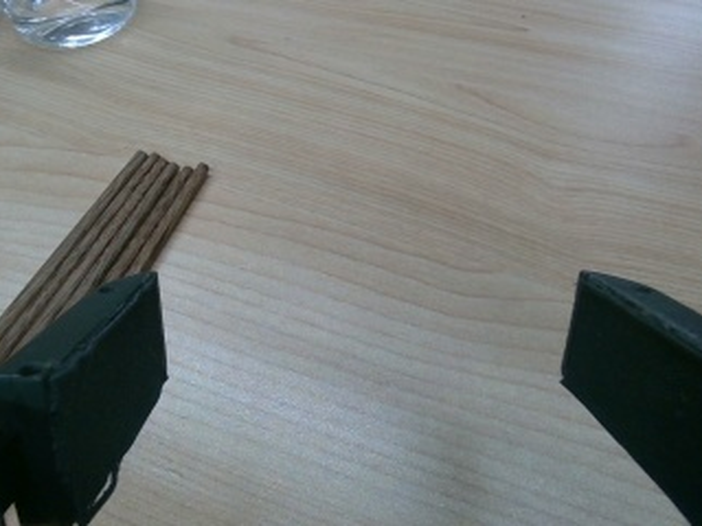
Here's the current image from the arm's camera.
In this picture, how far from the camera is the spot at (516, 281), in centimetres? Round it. about 17 centimetres
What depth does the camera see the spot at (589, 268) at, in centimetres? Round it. about 17 centimetres
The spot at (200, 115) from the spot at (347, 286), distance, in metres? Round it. about 0.11 metres
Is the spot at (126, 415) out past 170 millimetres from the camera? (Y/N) N
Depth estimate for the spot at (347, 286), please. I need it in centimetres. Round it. about 16 centimetres
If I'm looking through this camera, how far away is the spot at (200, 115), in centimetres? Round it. about 21 centimetres
